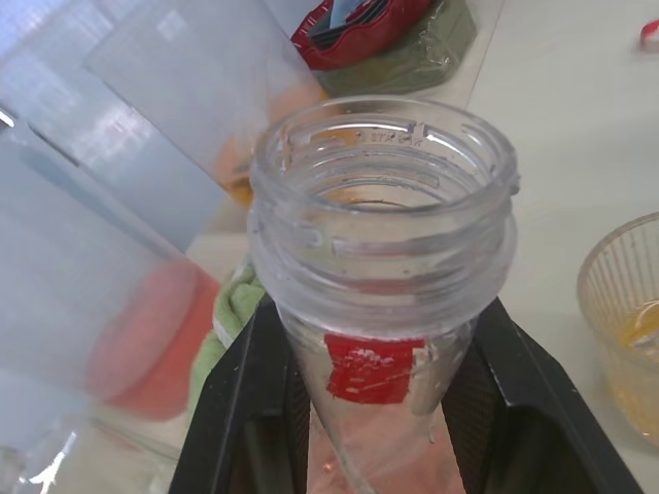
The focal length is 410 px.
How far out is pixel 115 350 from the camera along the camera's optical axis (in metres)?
0.335

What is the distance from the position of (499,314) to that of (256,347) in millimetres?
40

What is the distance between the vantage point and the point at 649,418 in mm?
173

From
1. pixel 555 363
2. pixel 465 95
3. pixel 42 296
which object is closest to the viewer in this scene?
pixel 555 363

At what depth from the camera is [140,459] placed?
302 mm

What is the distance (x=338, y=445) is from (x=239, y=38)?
1.199ft

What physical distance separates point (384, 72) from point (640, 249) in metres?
0.393

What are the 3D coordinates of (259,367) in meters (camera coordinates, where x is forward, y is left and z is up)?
(0.060, 0.010, -0.018)

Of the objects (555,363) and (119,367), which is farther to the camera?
(119,367)

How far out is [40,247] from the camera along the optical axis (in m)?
0.298

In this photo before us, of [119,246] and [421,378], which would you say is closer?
[421,378]

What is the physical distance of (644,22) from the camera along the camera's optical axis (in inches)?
13.65

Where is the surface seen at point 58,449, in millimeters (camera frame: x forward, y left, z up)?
(268, 180, -137)

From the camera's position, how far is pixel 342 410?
0.220ft

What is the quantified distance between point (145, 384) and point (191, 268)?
118mm

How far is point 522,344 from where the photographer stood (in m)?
0.063

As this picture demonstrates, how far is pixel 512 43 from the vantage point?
0.448 metres

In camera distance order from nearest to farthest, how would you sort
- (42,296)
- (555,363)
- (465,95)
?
(555,363)
(42,296)
(465,95)

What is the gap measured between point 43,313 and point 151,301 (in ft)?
0.258

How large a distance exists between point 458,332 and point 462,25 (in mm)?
532

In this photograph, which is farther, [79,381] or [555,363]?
[79,381]

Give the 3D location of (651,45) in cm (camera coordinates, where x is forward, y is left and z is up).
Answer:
(32.6, -26.3, 16.1)

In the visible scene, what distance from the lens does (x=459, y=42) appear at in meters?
0.486
